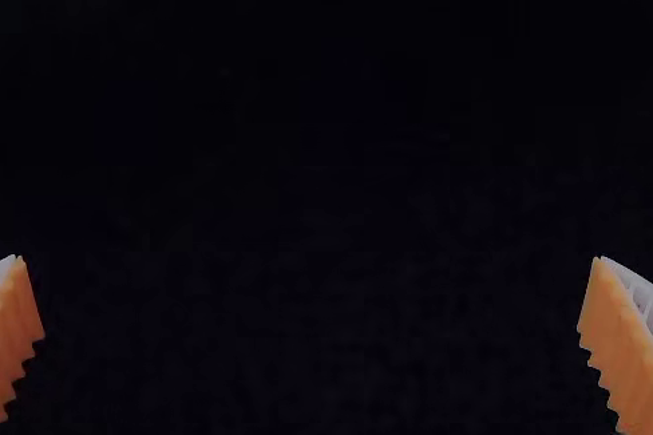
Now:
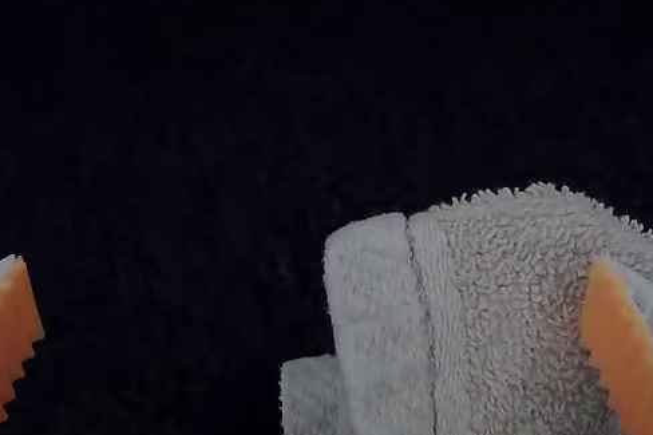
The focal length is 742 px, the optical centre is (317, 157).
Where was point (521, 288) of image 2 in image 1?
out of view
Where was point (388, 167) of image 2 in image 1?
[486, 398]
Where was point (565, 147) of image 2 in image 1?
hidden
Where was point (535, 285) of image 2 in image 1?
out of view
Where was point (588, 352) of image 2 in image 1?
moved
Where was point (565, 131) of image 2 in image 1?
hidden
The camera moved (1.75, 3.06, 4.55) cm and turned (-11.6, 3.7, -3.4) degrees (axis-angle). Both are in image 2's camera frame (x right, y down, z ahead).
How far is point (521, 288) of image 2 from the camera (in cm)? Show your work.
In image 1: out of view, so can't triangulate
Estimated depth ~ 11.3 cm
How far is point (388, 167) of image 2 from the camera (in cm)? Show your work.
In image 1: (486, 398)
Lens distortion: too large to triangulate
Estimated depth ~ 18.3 cm
